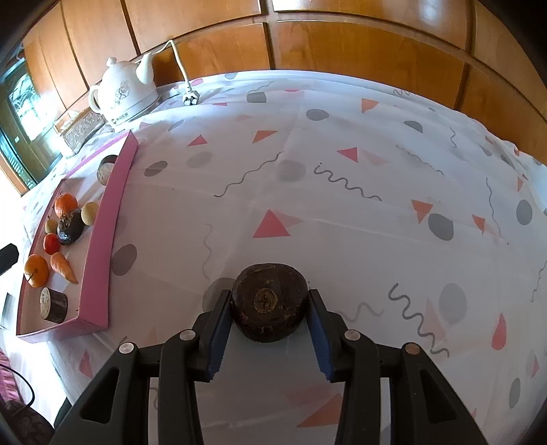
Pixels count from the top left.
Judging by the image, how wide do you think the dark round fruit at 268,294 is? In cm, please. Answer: Approximately 4 centimetres.
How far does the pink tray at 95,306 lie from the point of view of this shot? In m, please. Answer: 0.11 metres from the camera.
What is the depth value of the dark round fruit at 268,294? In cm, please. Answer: Around 10 centimetres.
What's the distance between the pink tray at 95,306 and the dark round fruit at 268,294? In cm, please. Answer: I'd say 13 centimetres.
